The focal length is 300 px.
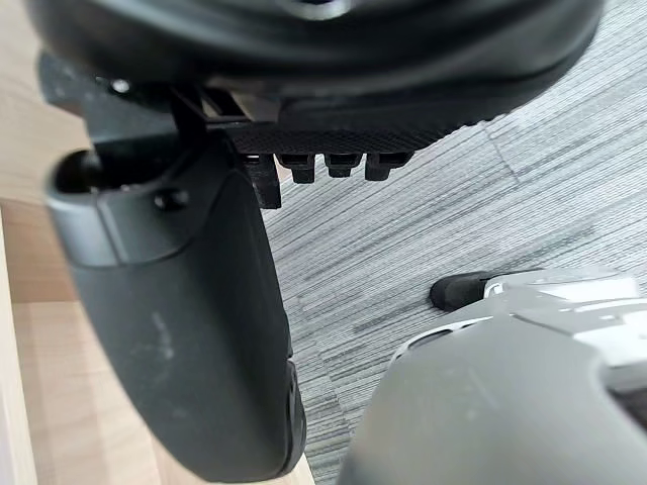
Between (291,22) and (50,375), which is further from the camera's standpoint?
(50,375)

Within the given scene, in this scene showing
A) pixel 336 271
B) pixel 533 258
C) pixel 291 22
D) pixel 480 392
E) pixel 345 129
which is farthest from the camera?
pixel 336 271

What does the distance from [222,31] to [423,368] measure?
117 mm

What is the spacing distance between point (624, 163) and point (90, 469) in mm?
1039

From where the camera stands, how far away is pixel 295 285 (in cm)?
68.6

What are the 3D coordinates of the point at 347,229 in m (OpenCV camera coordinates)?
(0.038, -0.033, 0.648)

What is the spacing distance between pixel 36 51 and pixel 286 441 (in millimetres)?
415

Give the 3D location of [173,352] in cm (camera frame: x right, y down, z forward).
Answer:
(-3.2, 2.2, 6.3)

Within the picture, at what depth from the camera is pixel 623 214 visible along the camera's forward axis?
1.511 feet

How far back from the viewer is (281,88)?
0.166 ft

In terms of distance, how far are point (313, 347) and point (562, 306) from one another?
0.557 meters

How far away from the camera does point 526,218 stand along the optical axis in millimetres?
514

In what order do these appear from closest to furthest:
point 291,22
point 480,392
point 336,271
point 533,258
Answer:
point 291,22 → point 480,392 → point 533,258 → point 336,271

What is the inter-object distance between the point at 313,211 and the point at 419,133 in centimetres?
61.7

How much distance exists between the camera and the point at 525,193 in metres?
0.518

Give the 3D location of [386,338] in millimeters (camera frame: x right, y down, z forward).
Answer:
(111, 182, 591)

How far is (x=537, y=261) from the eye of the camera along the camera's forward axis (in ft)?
1.648

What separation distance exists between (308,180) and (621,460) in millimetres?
125

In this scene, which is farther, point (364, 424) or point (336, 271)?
point (336, 271)

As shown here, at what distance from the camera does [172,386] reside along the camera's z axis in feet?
0.222

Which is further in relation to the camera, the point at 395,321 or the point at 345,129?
the point at 395,321

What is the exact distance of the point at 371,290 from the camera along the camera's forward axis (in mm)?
613

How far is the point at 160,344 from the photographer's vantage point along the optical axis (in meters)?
0.062
